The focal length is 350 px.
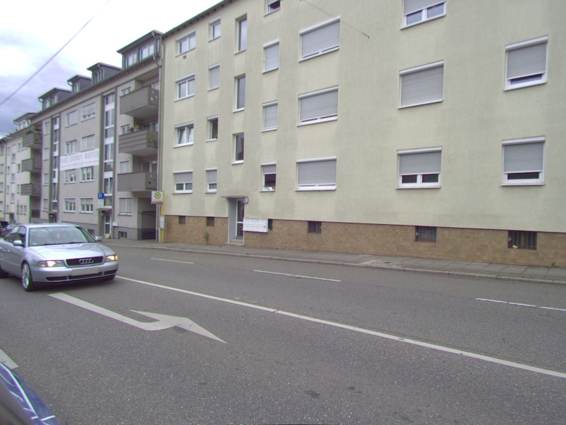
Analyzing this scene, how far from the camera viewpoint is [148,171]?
2794cm

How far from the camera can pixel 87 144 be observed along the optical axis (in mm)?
32969

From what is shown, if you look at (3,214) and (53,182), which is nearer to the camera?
(53,182)

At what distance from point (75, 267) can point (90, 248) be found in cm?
70

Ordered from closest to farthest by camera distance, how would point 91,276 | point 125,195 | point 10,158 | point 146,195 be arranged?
1. point 91,276
2. point 146,195
3. point 125,195
4. point 10,158

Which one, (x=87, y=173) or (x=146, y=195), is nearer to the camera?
(x=146, y=195)

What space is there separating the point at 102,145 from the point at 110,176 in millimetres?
3044

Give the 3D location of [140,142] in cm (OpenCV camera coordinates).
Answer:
(-943, -454, 2408)

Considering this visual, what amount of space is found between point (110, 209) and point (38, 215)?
18744mm

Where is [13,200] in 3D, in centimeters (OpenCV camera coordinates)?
(-3617, -151, 4939)

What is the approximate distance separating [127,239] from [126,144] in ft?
22.7

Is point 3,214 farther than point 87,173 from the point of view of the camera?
Yes

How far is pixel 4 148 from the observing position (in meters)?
52.5

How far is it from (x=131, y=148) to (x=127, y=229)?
6.14 metres

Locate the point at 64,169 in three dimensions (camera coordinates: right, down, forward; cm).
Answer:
(-2158, -417, 3622)

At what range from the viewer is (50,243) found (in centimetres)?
866

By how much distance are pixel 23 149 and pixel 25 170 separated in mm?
6788

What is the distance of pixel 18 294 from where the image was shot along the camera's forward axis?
7214mm

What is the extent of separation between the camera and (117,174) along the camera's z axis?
2842 cm

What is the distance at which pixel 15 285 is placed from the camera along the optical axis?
26.0 feet

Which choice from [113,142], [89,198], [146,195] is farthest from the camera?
[89,198]

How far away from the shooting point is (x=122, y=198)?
1093 inches

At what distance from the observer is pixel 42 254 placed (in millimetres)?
7878
